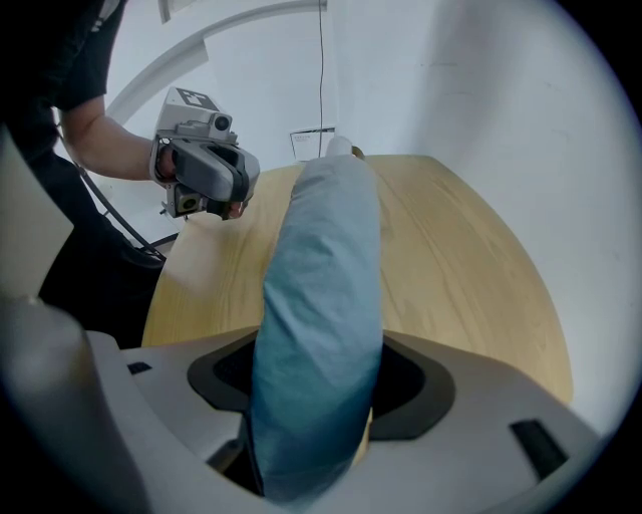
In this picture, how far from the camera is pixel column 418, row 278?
approximately 0.149 metres
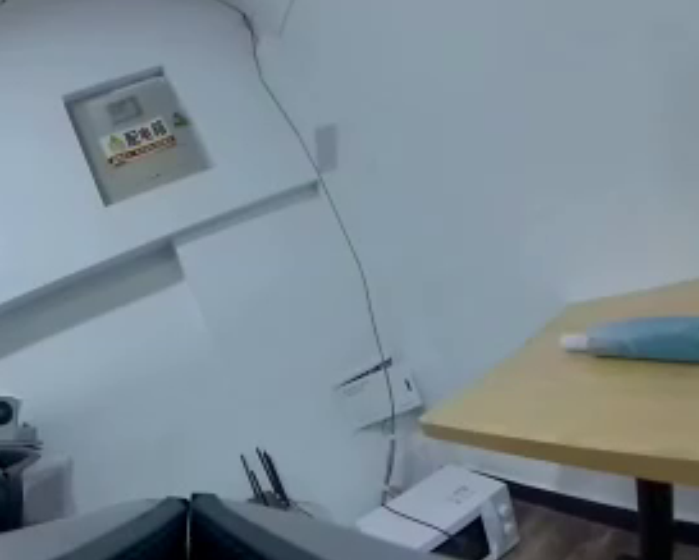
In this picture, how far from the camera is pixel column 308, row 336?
approximately 1.554 metres
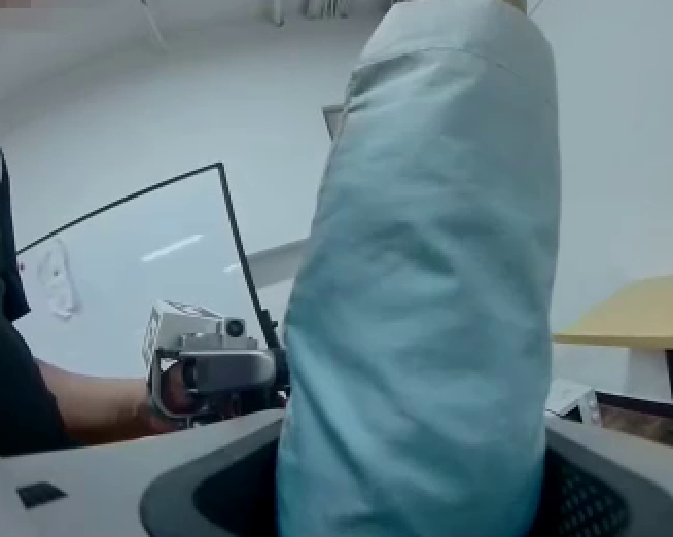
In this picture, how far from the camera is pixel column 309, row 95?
approximately 1.803 metres
